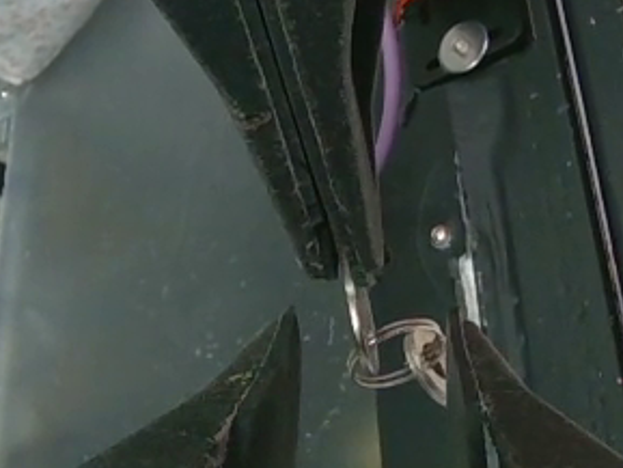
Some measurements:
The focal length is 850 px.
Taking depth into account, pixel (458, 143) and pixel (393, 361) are 11.4 cm apart.
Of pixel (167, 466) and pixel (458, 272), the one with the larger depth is pixel (458, 272).
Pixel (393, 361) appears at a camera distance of 40.8 cm.
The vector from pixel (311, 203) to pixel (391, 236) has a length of 30.7 cm.
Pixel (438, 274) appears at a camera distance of 40.5 cm.
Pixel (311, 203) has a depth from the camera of 13.0 cm.
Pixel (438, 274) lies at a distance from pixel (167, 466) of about 32.8 cm.
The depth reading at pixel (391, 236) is 43.4 cm.
